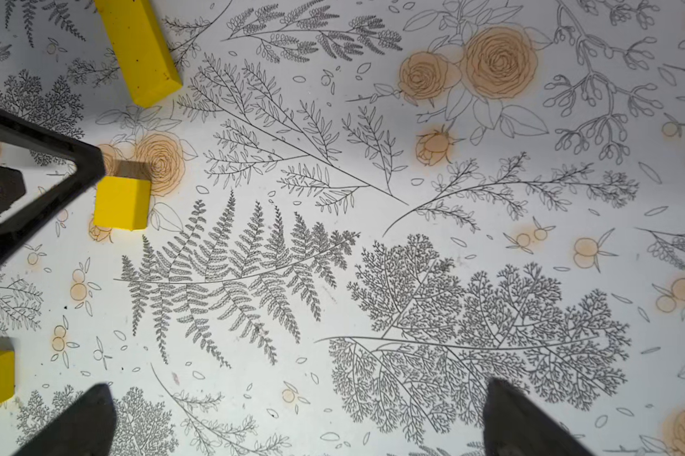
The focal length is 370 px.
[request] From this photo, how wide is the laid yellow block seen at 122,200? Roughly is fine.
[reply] Roughly 3 centimetres.
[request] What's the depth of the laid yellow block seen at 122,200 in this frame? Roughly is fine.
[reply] Roughly 24 centimetres.
